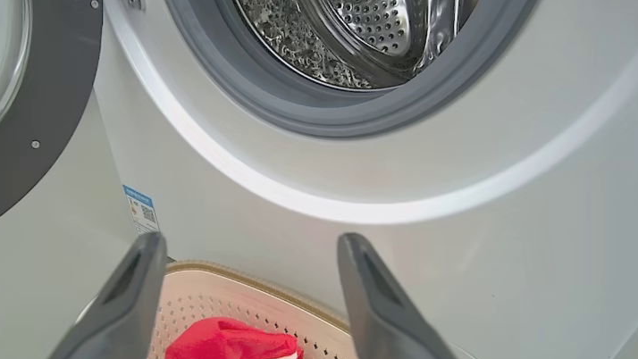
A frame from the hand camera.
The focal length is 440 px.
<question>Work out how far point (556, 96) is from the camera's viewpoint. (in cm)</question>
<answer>about 26.7cm</answer>
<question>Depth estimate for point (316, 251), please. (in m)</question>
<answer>about 0.410m</answer>
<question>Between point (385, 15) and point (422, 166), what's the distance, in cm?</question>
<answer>about 39.8cm</answer>
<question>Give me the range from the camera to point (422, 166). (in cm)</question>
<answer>about 33.3cm</answer>
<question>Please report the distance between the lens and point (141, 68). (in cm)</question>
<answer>about 41.5cm</answer>
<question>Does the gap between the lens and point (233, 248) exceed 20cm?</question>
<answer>yes</answer>
